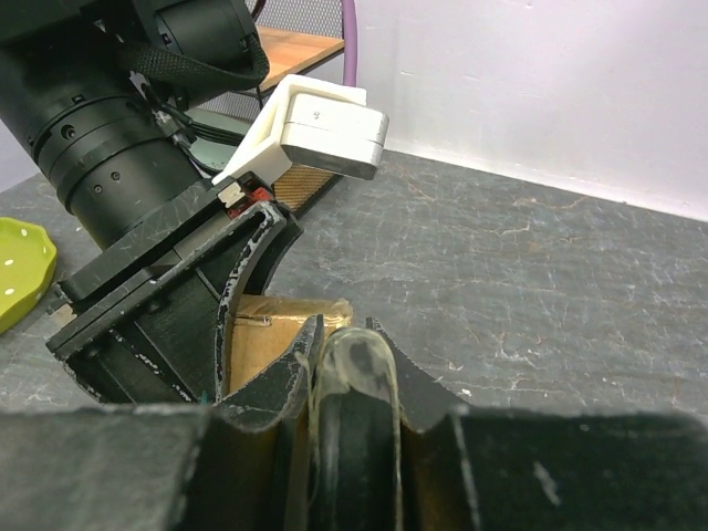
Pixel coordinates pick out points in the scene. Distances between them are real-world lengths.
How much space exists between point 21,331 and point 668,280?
2.055 ft

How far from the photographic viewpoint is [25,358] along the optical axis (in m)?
0.360

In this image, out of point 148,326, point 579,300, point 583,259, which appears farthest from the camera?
point 583,259

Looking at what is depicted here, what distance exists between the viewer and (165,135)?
0.194 meters

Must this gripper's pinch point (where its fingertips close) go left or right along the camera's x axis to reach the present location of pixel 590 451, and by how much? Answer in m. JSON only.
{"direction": "right", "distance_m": 0.020}

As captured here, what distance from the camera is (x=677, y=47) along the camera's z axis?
1.495 ft

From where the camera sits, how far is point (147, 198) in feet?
0.580

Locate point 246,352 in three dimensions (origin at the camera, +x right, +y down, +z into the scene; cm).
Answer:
(-4.1, 3.3, 16.8)

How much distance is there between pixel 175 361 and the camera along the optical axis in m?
0.173

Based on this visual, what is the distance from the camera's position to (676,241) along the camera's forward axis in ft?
1.606

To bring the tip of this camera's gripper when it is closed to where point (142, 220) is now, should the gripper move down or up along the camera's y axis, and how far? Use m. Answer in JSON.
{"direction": "up", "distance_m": 0.039}

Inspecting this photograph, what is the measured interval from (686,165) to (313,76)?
0.465 m

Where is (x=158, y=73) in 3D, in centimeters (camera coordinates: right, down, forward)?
(-8.8, -8.8, 19.4)

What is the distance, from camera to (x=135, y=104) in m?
0.189

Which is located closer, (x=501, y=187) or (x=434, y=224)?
(x=434, y=224)

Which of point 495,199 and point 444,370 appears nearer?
point 444,370

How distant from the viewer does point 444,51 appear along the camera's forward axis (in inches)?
21.76

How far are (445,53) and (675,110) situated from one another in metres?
0.275

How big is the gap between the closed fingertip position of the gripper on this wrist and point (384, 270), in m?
0.299

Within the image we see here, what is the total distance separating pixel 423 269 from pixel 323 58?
241 millimetres

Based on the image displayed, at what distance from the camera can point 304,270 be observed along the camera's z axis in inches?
17.47

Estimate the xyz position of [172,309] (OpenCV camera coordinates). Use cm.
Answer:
(-7.1, 1.7, 17.1)

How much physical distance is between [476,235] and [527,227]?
6.5 centimetres

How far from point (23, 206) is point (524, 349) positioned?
0.587 m

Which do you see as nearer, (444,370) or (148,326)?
(148,326)

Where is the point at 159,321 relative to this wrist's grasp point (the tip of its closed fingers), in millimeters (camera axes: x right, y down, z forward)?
(-75, 1, 22)

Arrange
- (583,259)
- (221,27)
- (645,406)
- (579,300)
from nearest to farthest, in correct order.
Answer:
(221,27) → (645,406) → (579,300) → (583,259)
